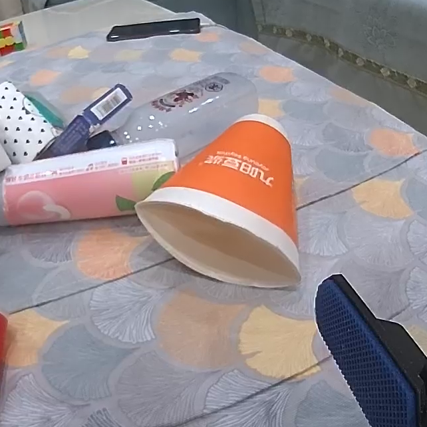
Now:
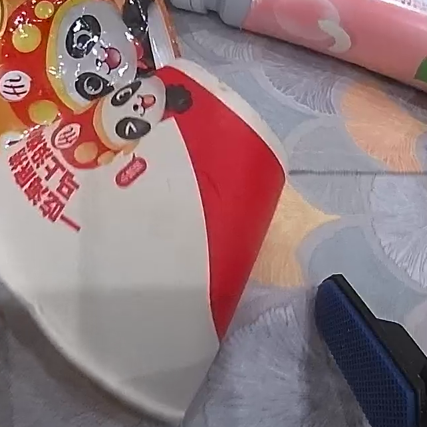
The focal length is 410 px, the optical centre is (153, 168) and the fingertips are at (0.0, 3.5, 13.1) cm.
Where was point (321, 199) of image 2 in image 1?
[56, 315]
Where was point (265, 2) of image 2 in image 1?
[10, 209]
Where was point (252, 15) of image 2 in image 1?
[9, 218]
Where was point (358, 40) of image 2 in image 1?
[70, 207]
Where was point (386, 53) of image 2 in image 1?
[91, 206]
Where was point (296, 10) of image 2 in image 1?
[28, 206]
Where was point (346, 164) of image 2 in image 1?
[74, 289]
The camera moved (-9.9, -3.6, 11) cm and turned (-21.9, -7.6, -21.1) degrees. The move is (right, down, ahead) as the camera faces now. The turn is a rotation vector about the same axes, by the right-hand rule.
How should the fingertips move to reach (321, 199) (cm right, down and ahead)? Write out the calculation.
Match in image 1: (56, 315)
Lens distortion: too large to triangulate
Estimated depth ~ 13.9 cm
Right of the camera ~ 6.1 cm
Down from the camera ~ 1.1 cm
From the fingertips = (right, down, depth) - fingertips = (6.1, 1.1, 13.9) - (0.0, 3.5, 13.1) = (6.1, -2.4, 0.8) cm
Would closing now pinch that exact spot? no
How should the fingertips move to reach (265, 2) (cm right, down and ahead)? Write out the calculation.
Match in image 1: (10, 209)
Lens distortion: too large to triangulate
Estimated depth ~ 16.5 cm
Right of the camera ~ 4.9 cm
Down from the camera ~ -7.3 cm
From the fingertips = (right, down, depth) - fingertips = (4.9, -7.3, 16.5) - (0.0, 3.5, 13.1) = (4.9, -10.8, 3.4) cm
Would closing now pinch that exact spot? no
